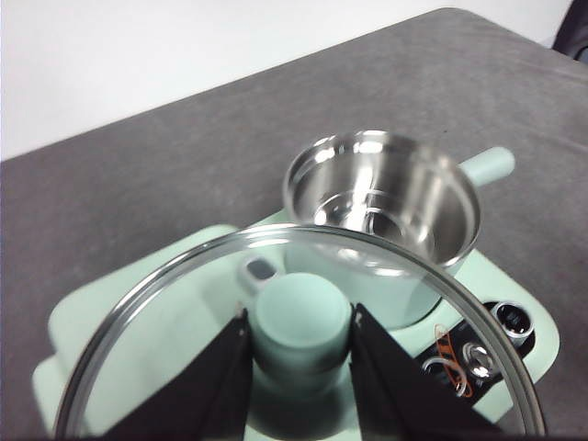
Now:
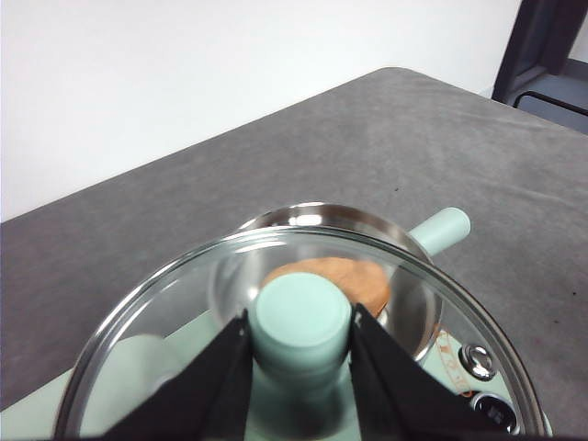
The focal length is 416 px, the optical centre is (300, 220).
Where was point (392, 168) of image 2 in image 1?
[443, 111]
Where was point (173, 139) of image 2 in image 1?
[235, 66]
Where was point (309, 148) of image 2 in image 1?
[363, 85]
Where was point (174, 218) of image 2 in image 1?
[236, 140]
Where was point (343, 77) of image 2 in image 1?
[401, 15]
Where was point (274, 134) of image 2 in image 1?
[330, 69]
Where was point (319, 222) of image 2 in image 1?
[380, 150]
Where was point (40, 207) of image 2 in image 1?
[118, 120]
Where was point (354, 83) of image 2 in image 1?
[412, 22]
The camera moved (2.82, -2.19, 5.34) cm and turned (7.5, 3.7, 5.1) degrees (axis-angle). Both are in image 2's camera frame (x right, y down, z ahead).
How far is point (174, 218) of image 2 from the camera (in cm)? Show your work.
Match in image 1: (236, 140)
Lens distortion: small
Corrected for the turn = (236, 140) rotated by (-7.5, -3.7, -5.1) degrees = (205, 202)
Parallax in x = 205 - 174 = 31 px
Pixels from centre = 205 - 300 = -95 px
Depth = (focal length * move right - pixels from centre * move ahead) / parallax = (416 * 2.82 - (-95) * 5.34) / 31 = (1173.12 - (-507.3)) / 31 = 1680.42 / 31 = 54.2 cm
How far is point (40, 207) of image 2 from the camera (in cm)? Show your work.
Match in image 1: (118, 120)
Lens distortion: small
Corrected for the turn = (118, 120) rotated by (-7.5, -3.7, -5.1) degrees = (83, 192)
Parallax in x = 83 - 40 = 43 px
Pixels from centre = 83 - 300 = -217 px
Depth = (focal length * move right - pixels from centre * move ahead) / parallax = (416 * 2.82 - (-217) * 5.34) / 43 = (1173.12 - (-1158.78)) / 43 = 2331.9 / 43 = 54.2 cm
